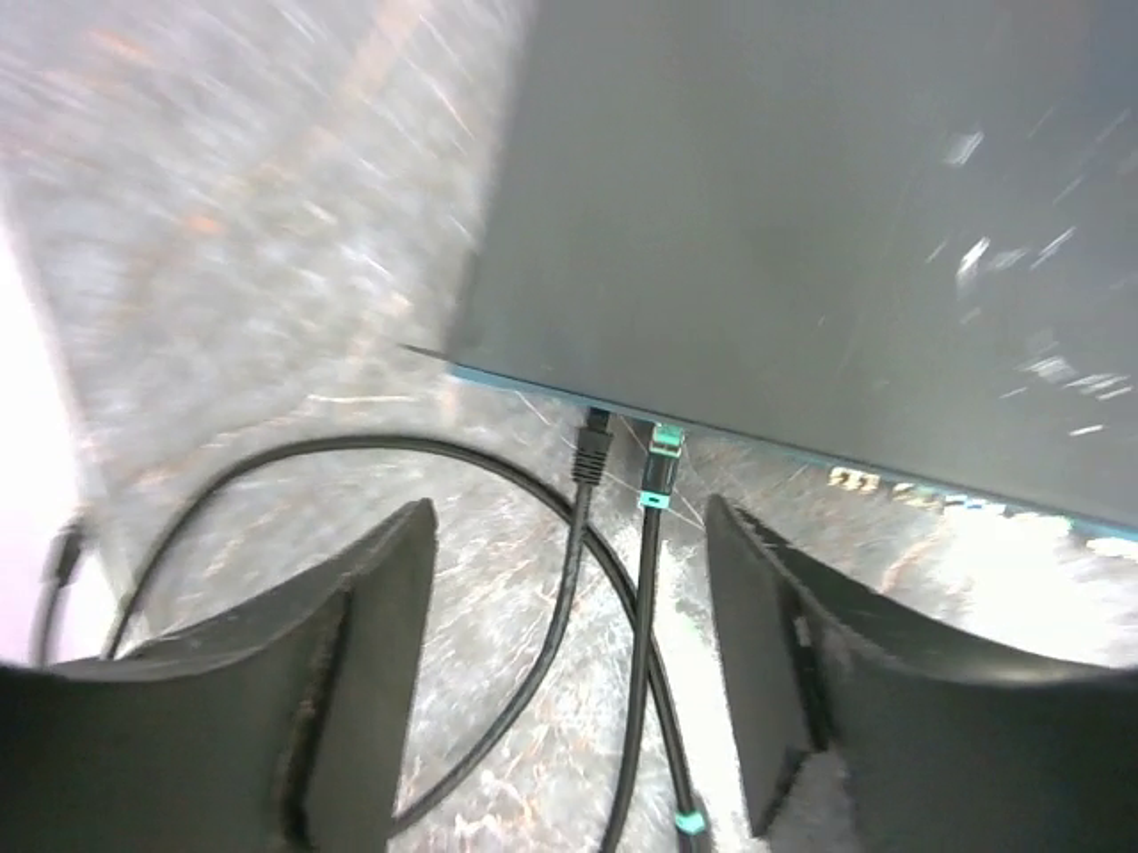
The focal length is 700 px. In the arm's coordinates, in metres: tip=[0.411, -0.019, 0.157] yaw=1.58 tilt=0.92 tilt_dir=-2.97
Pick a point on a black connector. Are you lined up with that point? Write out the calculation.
Black connector: pixel (589, 441)
Where the gripper would land if it went straight down: (641, 485)
Error right in the image: about -0.021 m
Error up in the image: about 0.017 m
Image right, in the arm's axes = (cos(yaw), sin(yaw)) = (cos(1.58), sin(1.58)) = (-0.009, 1.000)
Image up, in the arm's axes = (-sin(yaw), cos(yaw)) = (-1.000, -0.009)
Move = error right * image right + error up * image up = -0.021 * (-0.009, 1.000) + 0.017 * (-1.000, -0.009) = (-0.017, -0.021) m
Goal = tip + move = (0.411, -0.019) + (-0.017, -0.021) = (0.394, -0.040) m
Distance to move = sqrt((-0.017)^2 + (-0.021)^2) = 0.027 m
Lined up (within 0.02 m)? 0.027 >= 0.02, so no
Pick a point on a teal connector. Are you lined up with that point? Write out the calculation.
Teal connector: pixel (662, 459)
Where the gripper would land if it went straight down: (641, 485)
Error right in the image: about 0.007 m
Error up in the image: about 0.010 m
Image right, in the arm's axes = (cos(yaw), sin(yaw)) = (cos(1.58), sin(1.58)) = (-0.009, 1.000)
Image up, in the arm's axes = (-sin(yaw), cos(yaw)) = (-1.000, -0.009)
Move = error right * image right + error up * image up = 0.007 * (-0.009, 1.000) + 0.010 * (-1.000, -0.009) = (-0.010, 0.007) m
Goal = tip + move = (0.411, -0.019) + (-0.010, 0.007) = (0.401, -0.012) m
Distance to move = sqrt((-0.010)^2 + 0.007^2) = 0.012 m
Lined up (within 0.02 m)? 0.012 < 0.02, so yes
